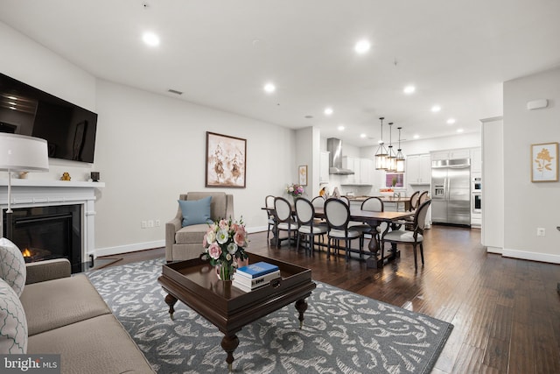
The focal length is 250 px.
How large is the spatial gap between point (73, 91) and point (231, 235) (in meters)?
3.58

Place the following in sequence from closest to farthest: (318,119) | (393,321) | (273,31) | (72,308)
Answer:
(72,308) < (393,321) < (273,31) < (318,119)

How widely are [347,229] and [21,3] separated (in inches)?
173

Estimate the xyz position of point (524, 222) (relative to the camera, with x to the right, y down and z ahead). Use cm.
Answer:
(378, 55, 391)

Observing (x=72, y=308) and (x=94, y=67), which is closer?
(x=72, y=308)

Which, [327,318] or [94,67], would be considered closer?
[327,318]

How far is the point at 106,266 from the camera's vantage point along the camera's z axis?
3.48m

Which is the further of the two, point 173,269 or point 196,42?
point 196,42

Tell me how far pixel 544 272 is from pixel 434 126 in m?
4.51

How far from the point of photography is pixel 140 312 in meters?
2.19

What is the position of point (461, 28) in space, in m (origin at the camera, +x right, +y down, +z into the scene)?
(1.95, -1.70, 2.72)

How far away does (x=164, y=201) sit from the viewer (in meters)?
4.74

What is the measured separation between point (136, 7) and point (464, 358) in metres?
3.92

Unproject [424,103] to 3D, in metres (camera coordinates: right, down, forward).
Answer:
(2.89, -1.66, 5.05)

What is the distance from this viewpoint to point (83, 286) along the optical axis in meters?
1.67

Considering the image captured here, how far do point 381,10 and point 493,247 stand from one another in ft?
14.1

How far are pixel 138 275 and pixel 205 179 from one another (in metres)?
2.56

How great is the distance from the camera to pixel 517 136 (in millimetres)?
3947

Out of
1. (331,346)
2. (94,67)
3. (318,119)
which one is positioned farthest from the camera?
(318,119)

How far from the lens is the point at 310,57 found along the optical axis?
3.35 m

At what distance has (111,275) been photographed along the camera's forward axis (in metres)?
3.11

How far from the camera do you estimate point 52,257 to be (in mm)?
3229

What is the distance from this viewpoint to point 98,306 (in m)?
1.42
